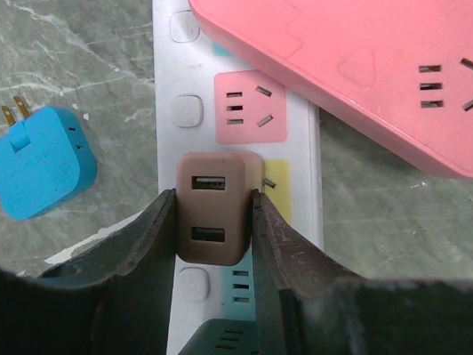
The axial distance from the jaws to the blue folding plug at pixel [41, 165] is 0.05m.
